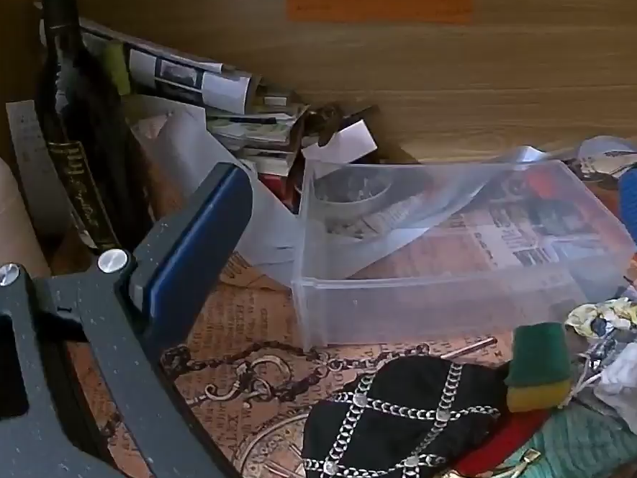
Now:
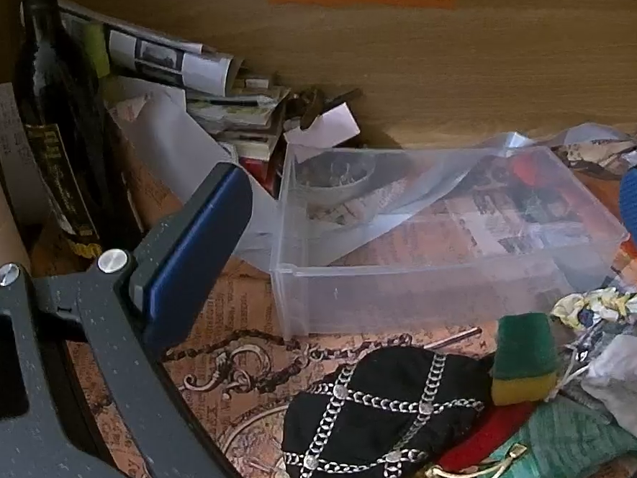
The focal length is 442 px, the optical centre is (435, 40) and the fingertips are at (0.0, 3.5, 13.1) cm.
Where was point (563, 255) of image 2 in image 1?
[578, 267]
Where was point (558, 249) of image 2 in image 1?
[573, 261]
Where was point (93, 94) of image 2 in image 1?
[114, 110]
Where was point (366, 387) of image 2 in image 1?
[385, 395]
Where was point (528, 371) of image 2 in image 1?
[543, 378]
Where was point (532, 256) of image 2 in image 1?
[547, 268]
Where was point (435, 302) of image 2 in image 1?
[453, 313]
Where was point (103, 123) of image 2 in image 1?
[124, 139]
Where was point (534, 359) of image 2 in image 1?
[548, 367]
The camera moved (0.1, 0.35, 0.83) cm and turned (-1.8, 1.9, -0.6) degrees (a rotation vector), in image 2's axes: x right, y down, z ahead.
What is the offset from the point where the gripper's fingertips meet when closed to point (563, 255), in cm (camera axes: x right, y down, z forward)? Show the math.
Match in image 1: (578, 267)
Lens distortion: too large to triangulate
Depth ≈ 27.4 cm
Right of the camera ≈ 9.0 cm
Down from the camera ≈ 15.1 cm
From the fingertips = (right, down, depth) − fingertips = (9.0, 15.1, 27.4) − (0.0, 3.5, 13.1) = (9.0, 11.6, 14.3) cm
Would closing now pinch that exact spot? no
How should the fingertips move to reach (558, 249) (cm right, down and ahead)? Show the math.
Match in image 1: (573, 261)
Lens distortion: too large to triangulate
Depth ≈ 27.0 cm
Right of the camera ≈ 8.4 cm
Down from the camera ≈ 14.3 cm
From the fingertips = (right, down, depth) − fingertips = (8.4, 14.3, 27.0) − (0.0, 3.5, 13.1) = (8.4, 10.8, 13.9) cm
Would closing now pinch that exact spot? no
